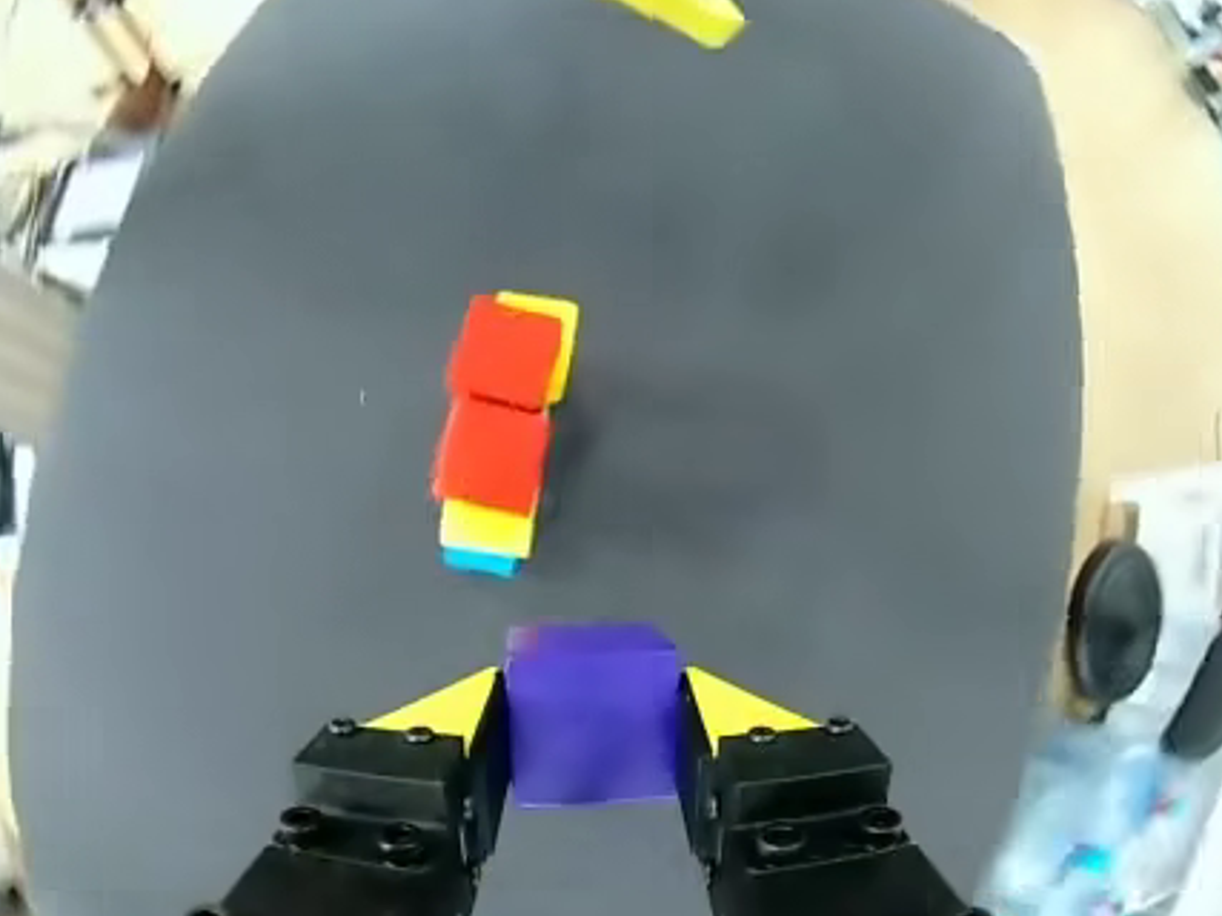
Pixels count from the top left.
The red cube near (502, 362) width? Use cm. 3.0 centimeters, roughly.
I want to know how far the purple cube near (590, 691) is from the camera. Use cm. About 9.2 centimeters from the camera.
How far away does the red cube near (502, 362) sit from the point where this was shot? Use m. It's 0.176 meters away.
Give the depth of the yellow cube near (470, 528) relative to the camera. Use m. The yellow cube near (470, 528) sits about 0.197 meters away.
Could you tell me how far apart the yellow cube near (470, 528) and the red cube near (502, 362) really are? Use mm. I'd say 58 millimeters.
